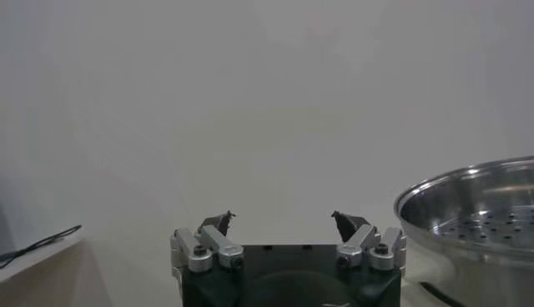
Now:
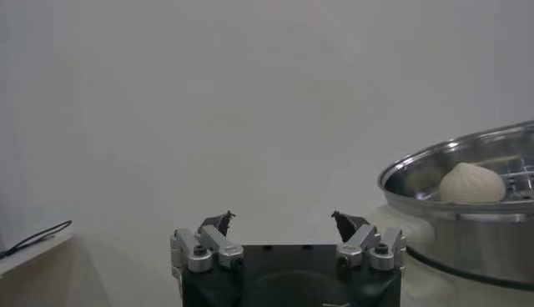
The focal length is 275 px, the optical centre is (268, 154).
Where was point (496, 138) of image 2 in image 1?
[517, 167]
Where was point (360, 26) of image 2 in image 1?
[378, 42]
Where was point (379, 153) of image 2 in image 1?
[392, 171]
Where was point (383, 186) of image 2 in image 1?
[399, 213]
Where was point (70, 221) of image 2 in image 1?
[80, 226]
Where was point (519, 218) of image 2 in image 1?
out of view
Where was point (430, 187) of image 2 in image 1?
[446, 214]
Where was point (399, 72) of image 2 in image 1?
[416, 91]
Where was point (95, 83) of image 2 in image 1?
[111, 89]
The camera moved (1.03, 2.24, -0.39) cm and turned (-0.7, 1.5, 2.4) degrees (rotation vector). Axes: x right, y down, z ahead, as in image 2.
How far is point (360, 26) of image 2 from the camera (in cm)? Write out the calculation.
Match in image 1: (378, 42)
Lens distortion: small
Corrected for the turn = (378, 42) rotated by (0.7, -1.5, -2.4) degrees = (365, 35)
Disparity in y = 35 − 26 = 9 px, too small to triangulate
Depth by eye ≈ 58.7 cm
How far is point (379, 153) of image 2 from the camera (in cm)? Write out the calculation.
Match in image 1: (392, 171)
Lens distortion: small
Corrected for the turn = (392, 171) rotated by (0.7, -1.5, -2.4) degrees = (384, 162)
Disparity in y = 162 − 153 = 9 px, too small to triangulate
Depth by eye ≈ 62.2 cm
